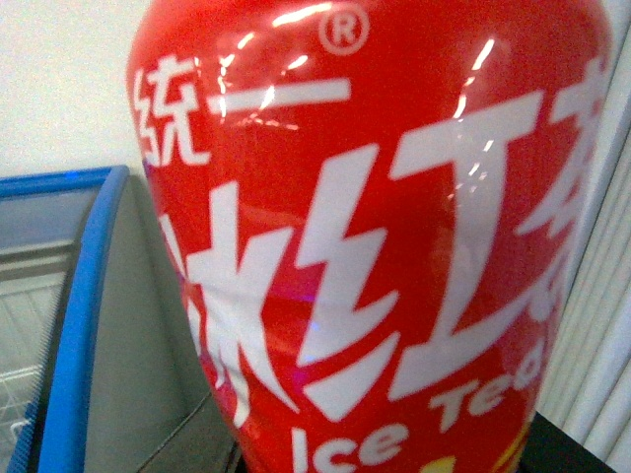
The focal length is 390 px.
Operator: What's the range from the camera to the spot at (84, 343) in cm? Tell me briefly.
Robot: Somewhere near 37.0 centimeters.
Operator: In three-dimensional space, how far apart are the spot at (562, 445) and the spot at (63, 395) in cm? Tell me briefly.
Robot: Straight line: 37.7 centimeters.
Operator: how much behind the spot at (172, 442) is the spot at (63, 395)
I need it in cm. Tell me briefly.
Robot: 26.6 centimeters behind.
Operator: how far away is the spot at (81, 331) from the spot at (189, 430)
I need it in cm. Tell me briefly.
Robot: 38.5 centimeters
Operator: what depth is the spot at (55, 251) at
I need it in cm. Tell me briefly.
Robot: 50.7 centimeters or so.
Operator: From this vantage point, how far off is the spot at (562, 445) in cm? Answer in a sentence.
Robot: It's roughly 6.2 centimeters from the lens.
